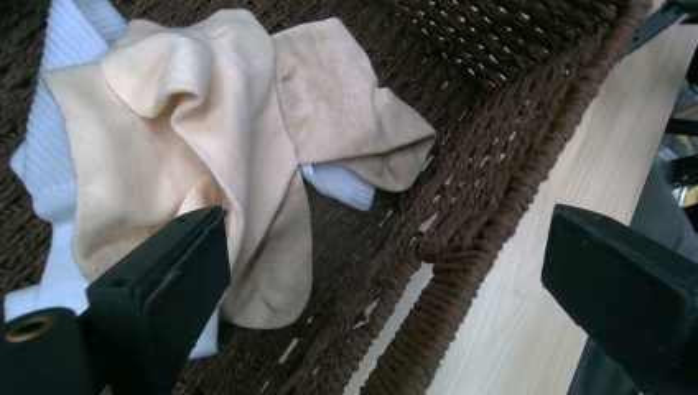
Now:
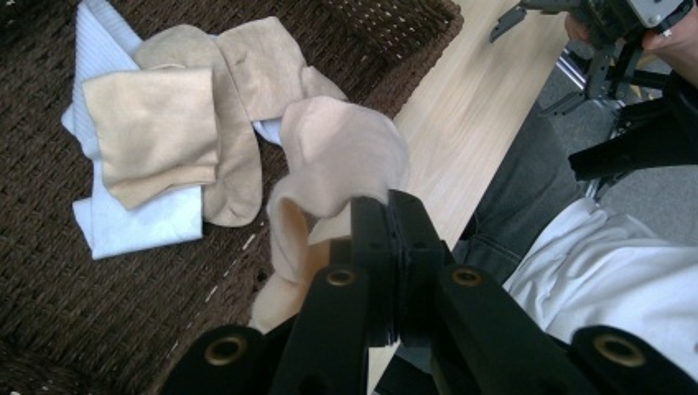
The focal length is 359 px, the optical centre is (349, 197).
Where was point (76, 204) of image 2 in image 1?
[13, 298]
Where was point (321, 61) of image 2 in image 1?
[394, 85]
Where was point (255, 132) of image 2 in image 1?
[304, 180]
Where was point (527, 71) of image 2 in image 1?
[646, 104]
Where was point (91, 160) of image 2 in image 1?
[50, 223]
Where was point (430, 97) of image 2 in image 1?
hidden
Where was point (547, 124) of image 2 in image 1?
[657, 173]
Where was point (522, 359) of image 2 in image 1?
on the gripper
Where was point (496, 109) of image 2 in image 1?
[615, 152]
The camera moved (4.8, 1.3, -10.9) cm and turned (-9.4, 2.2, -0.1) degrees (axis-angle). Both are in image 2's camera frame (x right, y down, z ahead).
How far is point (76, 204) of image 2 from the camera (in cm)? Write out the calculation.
In image 1: (13, 298)
Lens distortion: small
With the camera's turn undone = (13, 298) rotated by (9.4, -2.2, 0.1) degrees = (-2, 239)
Shift in x = -2 - 76 = -78 px
Pixels from centre = -2 - 349 = -351 px
Depth = (focal length · move right - pixels from centre · move ahead) / shift = (359 · 4.8 - (-351) · (-10.9)) / (-78) = (1723.2 - 3825.9) / (-78) = -2102.7 / (-78) = 27.0 cm
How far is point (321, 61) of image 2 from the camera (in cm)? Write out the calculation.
In image 1: (394, 85)
Lens distortion: small
With the camera's turn undone = (394, 85) rotated by (9.4, -2.2, 0.1) degrees = (383, 17)
Shift in x = 383 - 321 = 62 px
Pixels from centre = 383 - 349 = 34 px
Depth = (focal length · move right - pixels from centre · move ahead) / shift = (359 · 4.8 - 34 · (-10.9)) / 62 = (1723.2 - (-370.6)) / 62 = 2093.8 / 62 = 33.8 cm
